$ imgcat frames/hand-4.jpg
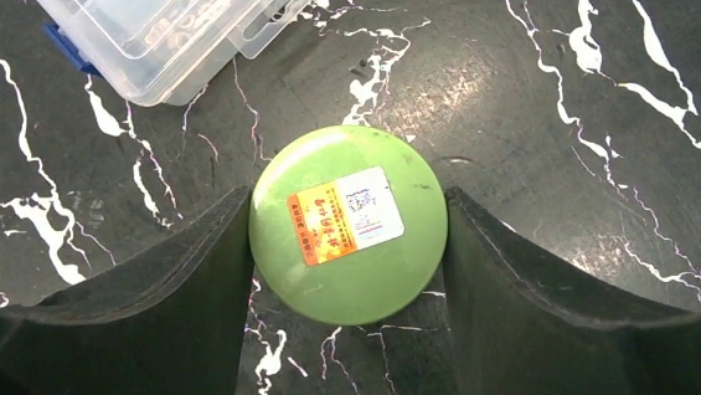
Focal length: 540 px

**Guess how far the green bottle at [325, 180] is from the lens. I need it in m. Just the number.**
0.134

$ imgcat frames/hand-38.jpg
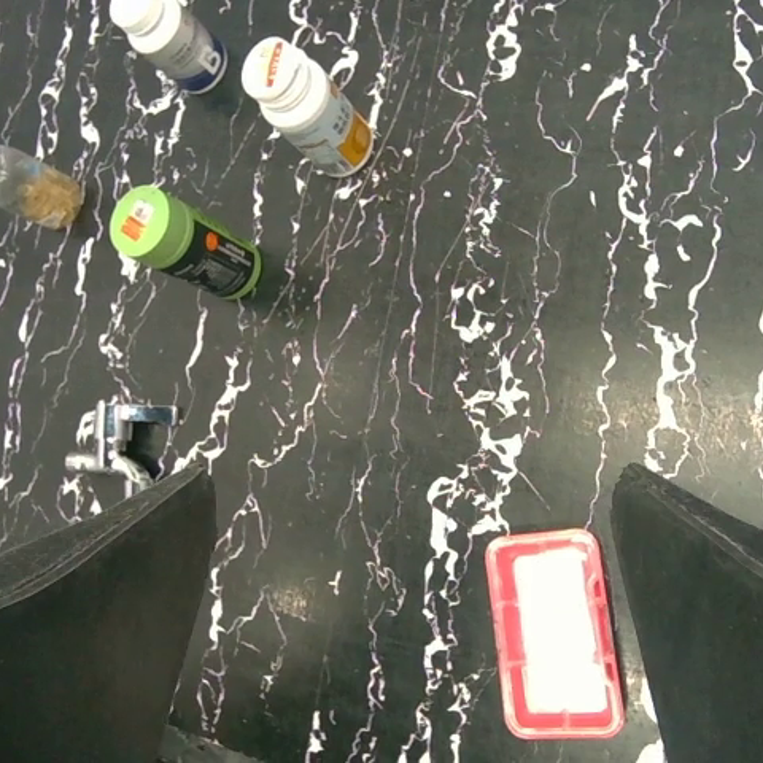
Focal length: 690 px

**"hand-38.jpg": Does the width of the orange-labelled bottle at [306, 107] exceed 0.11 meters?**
No.

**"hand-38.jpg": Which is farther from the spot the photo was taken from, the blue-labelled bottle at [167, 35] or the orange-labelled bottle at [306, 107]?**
blue-labelled bottle

